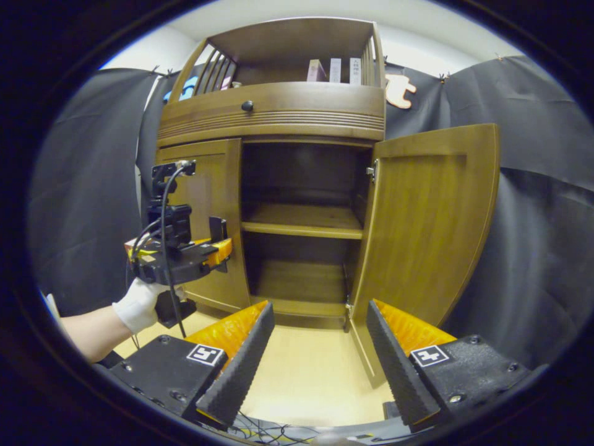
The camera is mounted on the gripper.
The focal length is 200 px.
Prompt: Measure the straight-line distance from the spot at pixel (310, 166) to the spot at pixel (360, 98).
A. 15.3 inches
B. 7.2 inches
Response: A.

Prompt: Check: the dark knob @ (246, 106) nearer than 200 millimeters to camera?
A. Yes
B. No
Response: B.

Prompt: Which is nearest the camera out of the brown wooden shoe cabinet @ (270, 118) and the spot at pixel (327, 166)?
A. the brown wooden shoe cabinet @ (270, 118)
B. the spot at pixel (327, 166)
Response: A.

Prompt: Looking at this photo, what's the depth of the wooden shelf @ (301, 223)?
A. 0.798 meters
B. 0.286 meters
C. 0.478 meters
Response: C.

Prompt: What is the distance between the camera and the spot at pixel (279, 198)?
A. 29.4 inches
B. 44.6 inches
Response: A.

